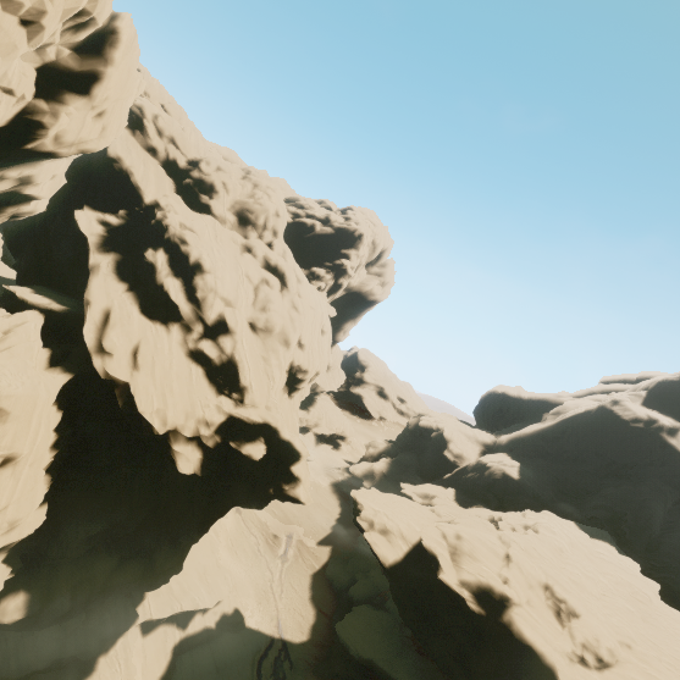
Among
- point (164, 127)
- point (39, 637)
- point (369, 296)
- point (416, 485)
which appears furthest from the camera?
point (369, 296)

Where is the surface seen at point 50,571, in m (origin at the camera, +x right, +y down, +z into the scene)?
(-18.69, 15.04, 25.63)

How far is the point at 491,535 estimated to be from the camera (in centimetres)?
3657

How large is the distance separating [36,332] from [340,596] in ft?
145

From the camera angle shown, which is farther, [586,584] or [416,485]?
[416,485]

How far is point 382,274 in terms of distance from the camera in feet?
245

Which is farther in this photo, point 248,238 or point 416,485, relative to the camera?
point 416,485

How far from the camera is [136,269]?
35.0 meters

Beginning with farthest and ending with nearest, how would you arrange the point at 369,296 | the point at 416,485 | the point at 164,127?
the point at 369,296 > the point at 416,485 > the point at 164,127

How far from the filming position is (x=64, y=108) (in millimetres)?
21989

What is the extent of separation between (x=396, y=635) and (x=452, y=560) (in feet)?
48.3

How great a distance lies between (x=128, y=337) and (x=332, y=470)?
55.2 m

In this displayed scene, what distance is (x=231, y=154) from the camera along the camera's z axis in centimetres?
8132

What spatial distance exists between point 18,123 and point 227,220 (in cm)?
2335

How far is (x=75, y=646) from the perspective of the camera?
2771cm

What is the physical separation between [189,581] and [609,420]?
61501 mm

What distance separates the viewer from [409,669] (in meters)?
36.7

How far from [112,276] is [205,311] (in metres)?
7.53

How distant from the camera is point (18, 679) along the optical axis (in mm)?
24792

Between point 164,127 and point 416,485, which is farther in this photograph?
point 416,485

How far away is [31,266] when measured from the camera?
34609mm

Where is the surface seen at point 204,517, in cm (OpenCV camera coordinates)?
(-1080, 1419, 3131)

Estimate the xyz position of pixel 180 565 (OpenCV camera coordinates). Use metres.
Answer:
(-13.18, 18.71, 32.32)
